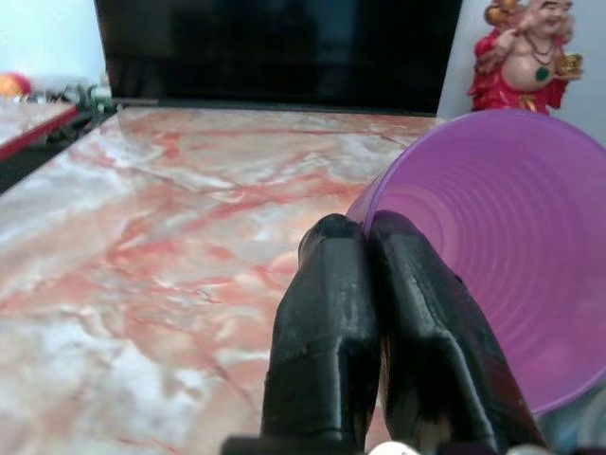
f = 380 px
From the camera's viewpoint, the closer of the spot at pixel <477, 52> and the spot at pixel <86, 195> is the spot at pixel <86, 195>.
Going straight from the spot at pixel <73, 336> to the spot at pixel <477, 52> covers 130 centimeters.
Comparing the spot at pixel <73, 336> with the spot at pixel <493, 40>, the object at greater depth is the spot at pixel <493, 40>.
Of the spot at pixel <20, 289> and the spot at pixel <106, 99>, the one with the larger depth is the spot at pixel <106, 99>.
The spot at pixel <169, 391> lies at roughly 22 centimeters from the camera.
